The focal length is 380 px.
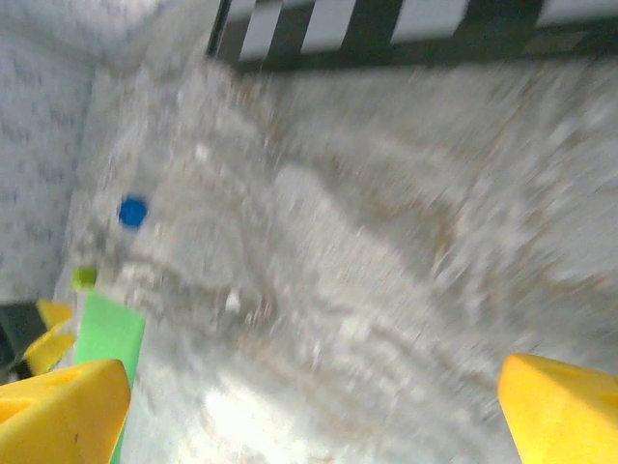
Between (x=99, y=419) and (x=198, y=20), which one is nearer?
(x=99, y=419)

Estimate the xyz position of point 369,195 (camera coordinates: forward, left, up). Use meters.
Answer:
(0.263, -0.041, 0.026)

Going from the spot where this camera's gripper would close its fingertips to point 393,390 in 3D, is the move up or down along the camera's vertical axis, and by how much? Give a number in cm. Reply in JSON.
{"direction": "down", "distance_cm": 6.0}

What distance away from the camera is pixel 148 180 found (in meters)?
0.50

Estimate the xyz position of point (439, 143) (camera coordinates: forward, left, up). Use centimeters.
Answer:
(23.4, -8.1, 5.5)

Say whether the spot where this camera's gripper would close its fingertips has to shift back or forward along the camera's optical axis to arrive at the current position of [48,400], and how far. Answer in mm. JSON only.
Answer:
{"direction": "back", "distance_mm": 23}

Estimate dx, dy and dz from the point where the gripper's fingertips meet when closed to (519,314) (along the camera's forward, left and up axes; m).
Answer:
(0.097, -0.105, -0.006)

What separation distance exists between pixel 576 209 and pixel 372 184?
121mm

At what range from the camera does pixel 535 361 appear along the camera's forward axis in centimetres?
8.4

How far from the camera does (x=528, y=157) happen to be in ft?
0.66

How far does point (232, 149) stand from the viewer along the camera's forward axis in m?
0.38

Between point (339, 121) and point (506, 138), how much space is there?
0.12m

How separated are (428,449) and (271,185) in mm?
228

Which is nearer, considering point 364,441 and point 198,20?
point 364,441

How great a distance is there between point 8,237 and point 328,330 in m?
0.68

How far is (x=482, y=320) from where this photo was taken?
0.20 metres

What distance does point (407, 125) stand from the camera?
252 mm

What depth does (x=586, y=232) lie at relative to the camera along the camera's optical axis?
17.7cm

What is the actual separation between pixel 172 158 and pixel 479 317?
1.299ft

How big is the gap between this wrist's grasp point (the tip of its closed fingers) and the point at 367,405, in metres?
0.17

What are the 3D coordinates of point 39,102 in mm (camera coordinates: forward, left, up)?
(698, 507, 242)

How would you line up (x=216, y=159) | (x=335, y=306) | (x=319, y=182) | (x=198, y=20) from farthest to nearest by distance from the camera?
(x=198, y=20), (x=216, y=159), (x=319, y=182), (x=335, y=306)

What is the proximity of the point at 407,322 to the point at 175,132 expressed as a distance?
1.246ft

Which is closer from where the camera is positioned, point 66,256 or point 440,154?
point 440,154

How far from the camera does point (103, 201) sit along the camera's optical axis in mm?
595

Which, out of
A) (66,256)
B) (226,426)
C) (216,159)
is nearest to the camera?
(226,426)

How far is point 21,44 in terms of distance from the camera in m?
0.68
